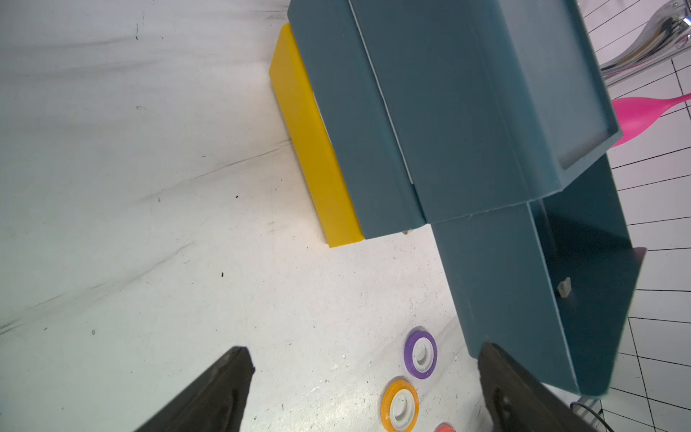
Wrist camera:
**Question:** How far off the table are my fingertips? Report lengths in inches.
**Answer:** 6.7 in

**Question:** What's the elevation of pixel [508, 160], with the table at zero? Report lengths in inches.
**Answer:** 8.3 in

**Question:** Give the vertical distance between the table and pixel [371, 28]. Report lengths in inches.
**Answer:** 6.3 in

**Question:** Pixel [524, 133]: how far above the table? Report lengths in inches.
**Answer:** 8.6 in

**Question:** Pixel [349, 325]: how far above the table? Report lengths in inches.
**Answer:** 0.0 in

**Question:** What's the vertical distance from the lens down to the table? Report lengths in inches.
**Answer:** 10.1 in

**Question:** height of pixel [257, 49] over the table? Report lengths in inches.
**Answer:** 0.0 in

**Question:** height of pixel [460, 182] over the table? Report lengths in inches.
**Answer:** 7.2 in

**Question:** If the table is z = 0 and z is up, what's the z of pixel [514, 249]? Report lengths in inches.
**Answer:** 7.8 in

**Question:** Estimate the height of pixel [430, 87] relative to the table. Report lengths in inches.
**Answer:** 7.3 in

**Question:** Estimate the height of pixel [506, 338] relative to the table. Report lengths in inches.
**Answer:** 7.1 in

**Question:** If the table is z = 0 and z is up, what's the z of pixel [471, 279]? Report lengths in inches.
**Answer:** 6.7 in

